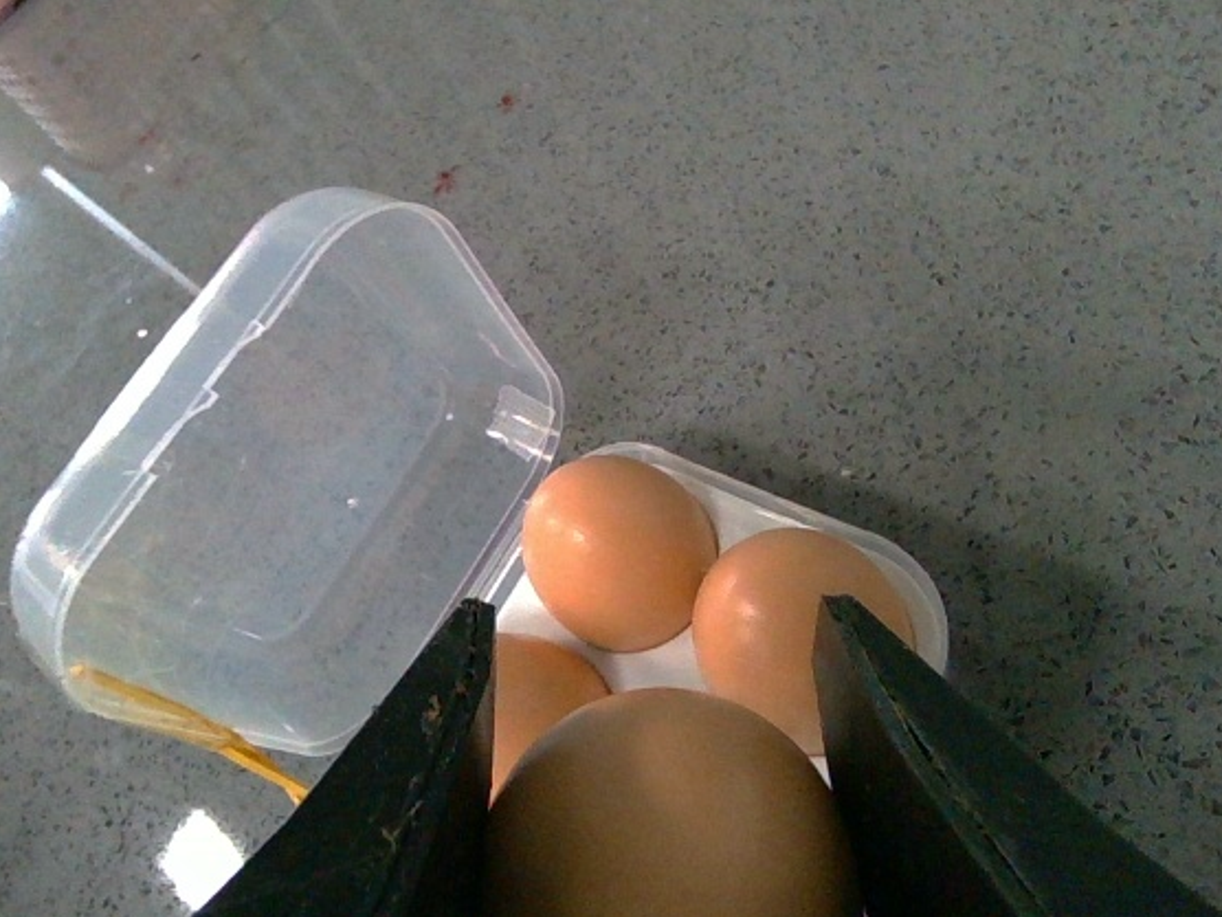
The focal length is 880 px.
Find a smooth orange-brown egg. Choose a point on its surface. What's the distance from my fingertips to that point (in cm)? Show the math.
Where the fingertips would meet: at (631, 627), depth ~ 10.0 cm
Smooth orange-brown egg: at (660, 821), depth ~ 7.7 cm
Forward = object depth - fingertip depth = 7.7 - 10.0 = -2.3 cm
Right of the fingertips ~ 0.1 cm
Down from the fingertips ~ 1.2 cm
Straight-line distance = sqrt(forward**2 + right**2 + down**2) = sqrt((-2.3)**2 + 0.1**2 + 1.2**2) = 2.6 cm
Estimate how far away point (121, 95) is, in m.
0.557
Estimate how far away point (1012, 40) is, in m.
0.272
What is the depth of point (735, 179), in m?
0.290
